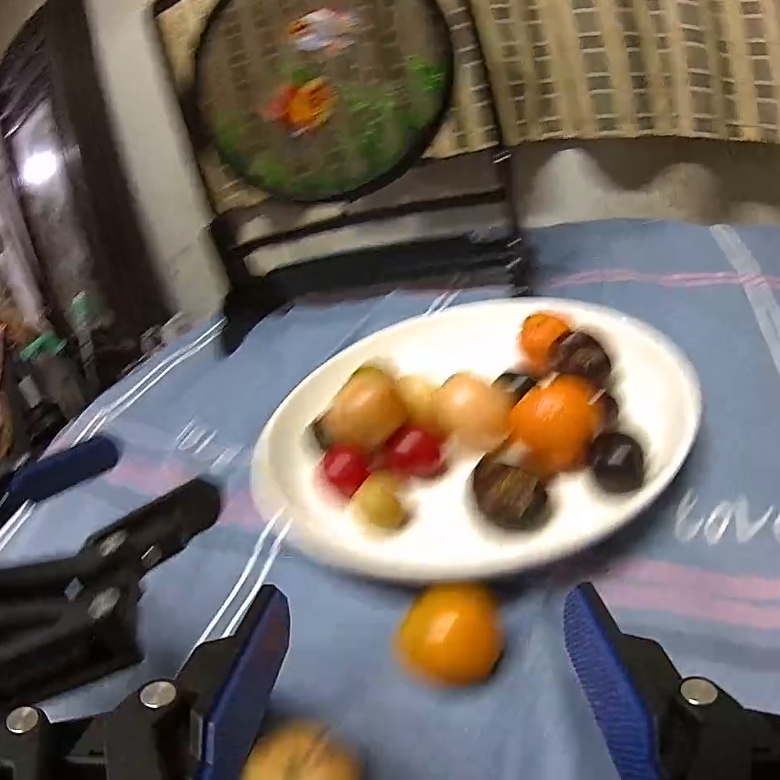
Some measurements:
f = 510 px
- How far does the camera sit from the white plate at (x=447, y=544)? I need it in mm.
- ~239 mm
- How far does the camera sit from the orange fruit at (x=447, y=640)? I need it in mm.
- ~176 mm
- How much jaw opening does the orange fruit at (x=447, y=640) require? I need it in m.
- ~0.040 m
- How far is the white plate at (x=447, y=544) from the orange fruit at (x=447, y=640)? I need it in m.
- ~0.068 m
